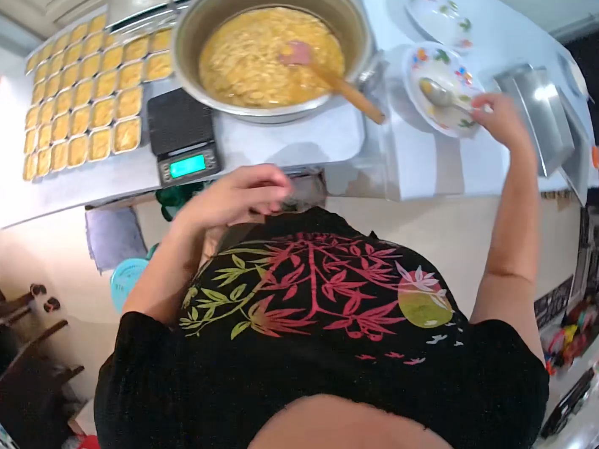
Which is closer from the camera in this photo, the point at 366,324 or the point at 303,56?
the point at 366,324

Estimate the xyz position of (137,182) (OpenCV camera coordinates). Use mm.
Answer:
(-338, -88, 461)

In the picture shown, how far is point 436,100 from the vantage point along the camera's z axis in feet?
1.233

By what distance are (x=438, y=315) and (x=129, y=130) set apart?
0.596 m

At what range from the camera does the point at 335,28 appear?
402mm

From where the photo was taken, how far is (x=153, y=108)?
0.435 meters

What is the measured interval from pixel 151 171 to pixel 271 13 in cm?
39.7

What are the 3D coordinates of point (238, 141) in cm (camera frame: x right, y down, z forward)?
(-11.6, -15.7, 46.7)

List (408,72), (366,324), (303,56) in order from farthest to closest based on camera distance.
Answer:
(303,56)
(408,72)
(366,324)

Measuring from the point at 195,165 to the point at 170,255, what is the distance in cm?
23.1

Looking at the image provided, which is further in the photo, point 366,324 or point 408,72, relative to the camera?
point 408,72

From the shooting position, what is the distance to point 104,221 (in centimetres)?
110.5

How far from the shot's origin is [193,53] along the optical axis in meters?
0.336

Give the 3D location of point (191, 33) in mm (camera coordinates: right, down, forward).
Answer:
(-173, -311, 310)

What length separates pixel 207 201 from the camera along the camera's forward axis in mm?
284

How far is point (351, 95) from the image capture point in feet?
0.902

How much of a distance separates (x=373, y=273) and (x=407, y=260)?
4.7 cm

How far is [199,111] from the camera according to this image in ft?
1.456

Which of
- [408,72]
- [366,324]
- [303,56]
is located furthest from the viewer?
[303,56]

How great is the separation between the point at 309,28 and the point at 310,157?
0.270 metres

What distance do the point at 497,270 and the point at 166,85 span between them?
0.690 meters

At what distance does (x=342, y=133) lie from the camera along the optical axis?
0.479 m
